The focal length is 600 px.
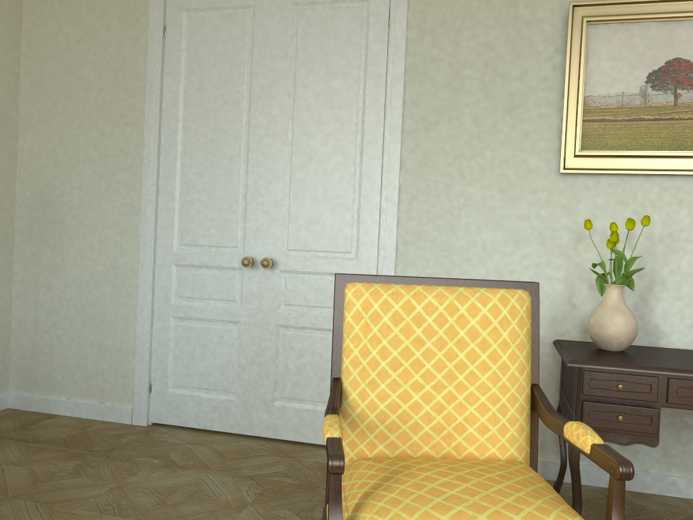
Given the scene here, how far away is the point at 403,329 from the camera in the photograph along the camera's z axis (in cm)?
185

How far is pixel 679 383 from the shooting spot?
2.31 metres

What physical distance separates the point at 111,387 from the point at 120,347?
0.27 m

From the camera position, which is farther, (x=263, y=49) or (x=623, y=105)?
(x=263, y=49)

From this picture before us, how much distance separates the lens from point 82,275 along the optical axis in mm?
3883

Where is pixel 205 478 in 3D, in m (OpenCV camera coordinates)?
(-0.70, 1.08, 2.97)

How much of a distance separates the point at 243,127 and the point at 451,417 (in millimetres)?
2383

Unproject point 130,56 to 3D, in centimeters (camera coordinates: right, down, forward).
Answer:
(-136, -128, 379)

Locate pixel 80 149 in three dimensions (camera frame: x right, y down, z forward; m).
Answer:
(-1.72, -0.72, 3.88)

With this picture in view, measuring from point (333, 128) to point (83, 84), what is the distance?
1.71 metres

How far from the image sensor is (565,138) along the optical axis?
10.2 feet

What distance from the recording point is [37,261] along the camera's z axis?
13.0 feet

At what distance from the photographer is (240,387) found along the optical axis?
3.63m

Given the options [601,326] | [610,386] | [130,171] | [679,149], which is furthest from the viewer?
[130,171]

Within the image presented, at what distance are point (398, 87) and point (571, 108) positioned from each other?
36.3 inches

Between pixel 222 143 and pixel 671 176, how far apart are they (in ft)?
8.16

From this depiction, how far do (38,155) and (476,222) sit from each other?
2869mm

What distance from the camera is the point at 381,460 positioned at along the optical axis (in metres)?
1.71

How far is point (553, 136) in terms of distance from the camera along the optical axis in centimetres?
317

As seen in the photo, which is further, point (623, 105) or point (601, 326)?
point (623, 105)

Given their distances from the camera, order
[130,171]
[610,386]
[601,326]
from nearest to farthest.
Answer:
1. [610,386]
2. [601,326]
3. [130,171]

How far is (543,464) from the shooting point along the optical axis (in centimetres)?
317

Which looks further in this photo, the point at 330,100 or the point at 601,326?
the point at 330,100
